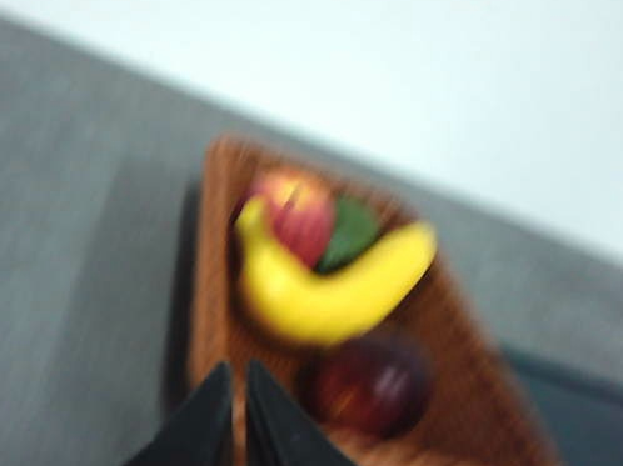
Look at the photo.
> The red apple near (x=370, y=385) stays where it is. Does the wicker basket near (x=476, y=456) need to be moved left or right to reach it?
left
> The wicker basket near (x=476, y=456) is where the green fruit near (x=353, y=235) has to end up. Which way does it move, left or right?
right
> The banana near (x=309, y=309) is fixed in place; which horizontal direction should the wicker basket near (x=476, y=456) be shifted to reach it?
left
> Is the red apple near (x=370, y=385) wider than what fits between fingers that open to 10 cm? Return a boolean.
false
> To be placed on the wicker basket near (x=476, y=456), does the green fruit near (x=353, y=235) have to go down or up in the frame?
down
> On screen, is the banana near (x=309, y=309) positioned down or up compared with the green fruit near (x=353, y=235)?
down
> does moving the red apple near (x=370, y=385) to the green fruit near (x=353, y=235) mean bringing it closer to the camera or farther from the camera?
farther
